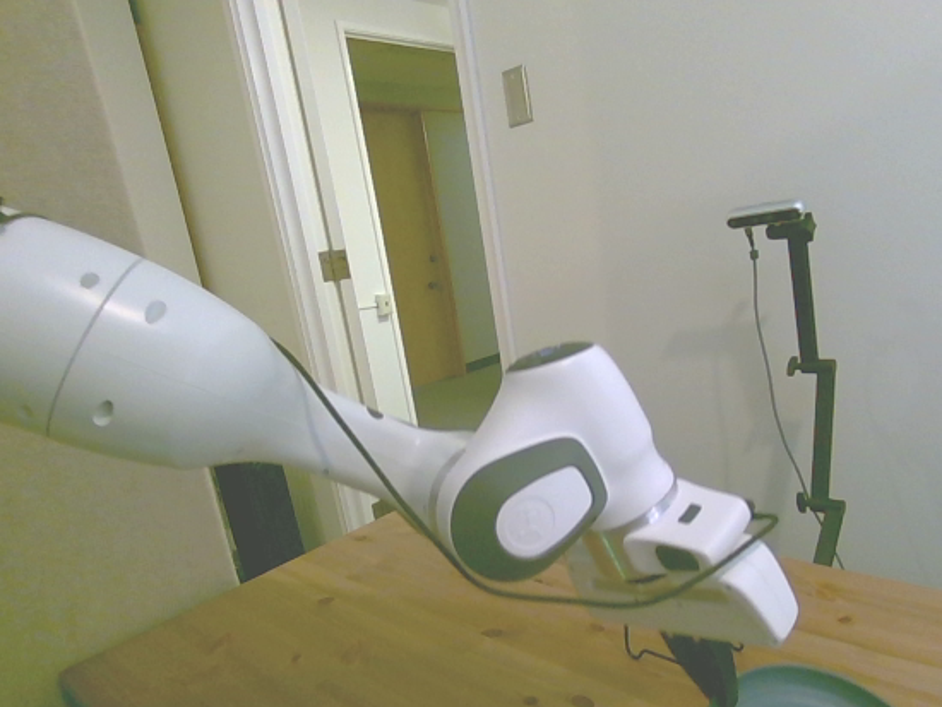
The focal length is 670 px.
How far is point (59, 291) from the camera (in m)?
0.324
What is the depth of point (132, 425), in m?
0.343
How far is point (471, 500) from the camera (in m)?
0.425
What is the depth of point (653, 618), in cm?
55.4
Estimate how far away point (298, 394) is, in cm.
46.2
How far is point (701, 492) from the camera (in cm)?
50.0
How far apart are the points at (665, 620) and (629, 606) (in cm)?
3.5
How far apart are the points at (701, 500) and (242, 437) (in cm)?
31.1
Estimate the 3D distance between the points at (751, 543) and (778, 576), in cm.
3.0
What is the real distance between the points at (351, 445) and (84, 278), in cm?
20.9
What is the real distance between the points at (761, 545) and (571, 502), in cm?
14.5
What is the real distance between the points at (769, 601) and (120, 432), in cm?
40.7
